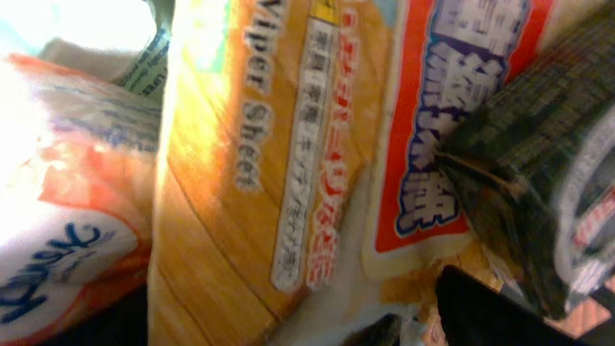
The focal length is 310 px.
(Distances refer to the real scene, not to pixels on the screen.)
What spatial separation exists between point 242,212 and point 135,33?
44 millimetres

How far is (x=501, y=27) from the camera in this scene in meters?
0.072

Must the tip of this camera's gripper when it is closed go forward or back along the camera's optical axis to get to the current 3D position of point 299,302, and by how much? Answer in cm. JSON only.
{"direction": "back", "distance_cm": 3.6}

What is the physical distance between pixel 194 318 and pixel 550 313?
0.076 meters

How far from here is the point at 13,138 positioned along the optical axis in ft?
0.160

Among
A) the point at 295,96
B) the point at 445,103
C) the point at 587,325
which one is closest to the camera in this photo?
the point at 295,96

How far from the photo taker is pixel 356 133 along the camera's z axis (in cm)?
5.7

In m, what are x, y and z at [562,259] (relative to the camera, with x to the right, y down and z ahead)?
(0.051, 0.018, 0.063)

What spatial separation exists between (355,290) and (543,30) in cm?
7.9

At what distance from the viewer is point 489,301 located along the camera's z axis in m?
0.070

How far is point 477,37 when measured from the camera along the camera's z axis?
0.231 feet

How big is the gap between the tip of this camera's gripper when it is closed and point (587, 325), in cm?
14.6

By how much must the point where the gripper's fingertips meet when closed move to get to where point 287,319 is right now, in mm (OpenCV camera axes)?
(-3, -6, -37)

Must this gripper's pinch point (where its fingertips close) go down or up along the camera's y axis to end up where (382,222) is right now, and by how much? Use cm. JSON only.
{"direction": "up", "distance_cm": 2.3}

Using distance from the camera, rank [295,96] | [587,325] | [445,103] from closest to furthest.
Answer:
[295,96]
[445,103]
[587,325]

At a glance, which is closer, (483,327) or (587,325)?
(483,327)

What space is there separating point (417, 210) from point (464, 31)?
0.135 ft

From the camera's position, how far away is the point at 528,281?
0.069m

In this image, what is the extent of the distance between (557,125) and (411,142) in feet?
0.096

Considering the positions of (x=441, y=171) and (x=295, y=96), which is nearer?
(x=295, y=96)

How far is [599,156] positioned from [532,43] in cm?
3.2

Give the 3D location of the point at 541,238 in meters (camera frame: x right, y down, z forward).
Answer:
(0.046, 0.013, 0.061)

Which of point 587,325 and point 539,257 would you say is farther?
point 587,325

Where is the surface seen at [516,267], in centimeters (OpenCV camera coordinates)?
(4.7, 2.1, 7.0)

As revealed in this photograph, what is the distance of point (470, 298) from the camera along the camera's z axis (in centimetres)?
7.4

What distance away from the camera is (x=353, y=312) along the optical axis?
6.8 centimetres

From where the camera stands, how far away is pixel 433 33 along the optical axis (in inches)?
2.55
